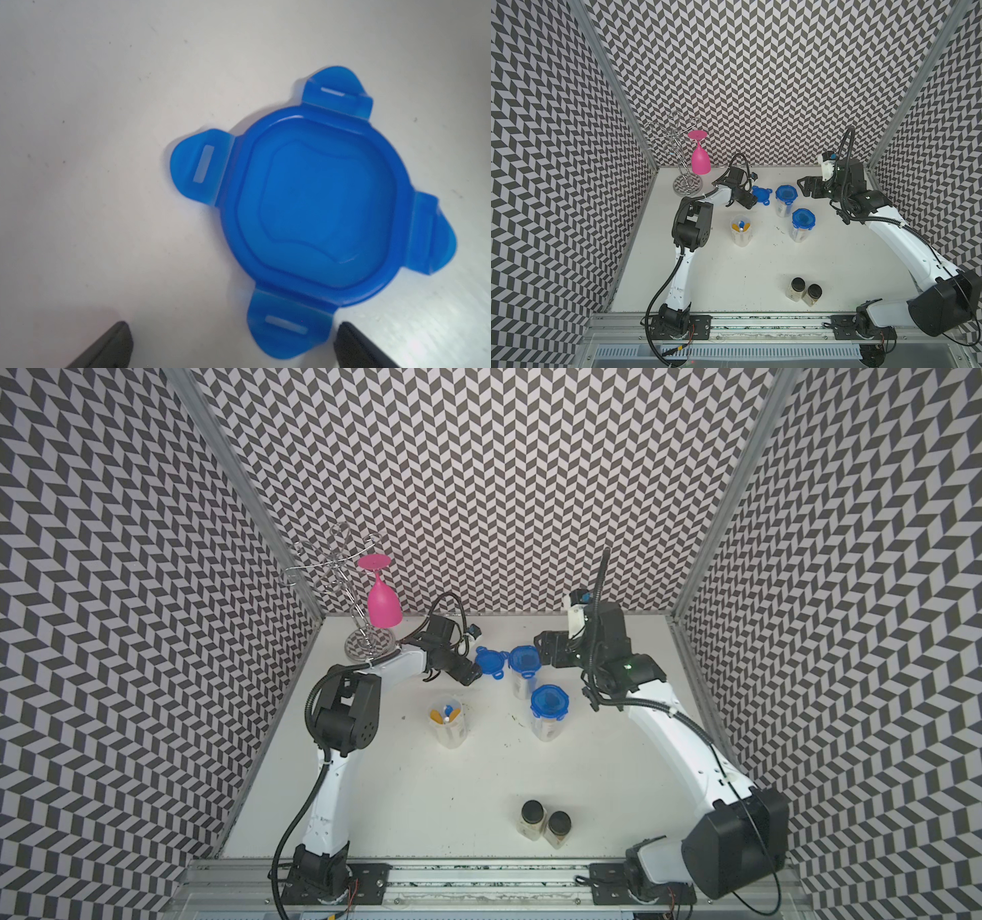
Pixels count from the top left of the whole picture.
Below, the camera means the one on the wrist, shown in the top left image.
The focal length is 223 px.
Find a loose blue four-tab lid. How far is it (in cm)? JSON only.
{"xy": [317, 210], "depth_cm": 10.1}
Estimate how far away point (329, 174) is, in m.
0.10
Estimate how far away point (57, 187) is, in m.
0.11
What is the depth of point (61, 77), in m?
0.13
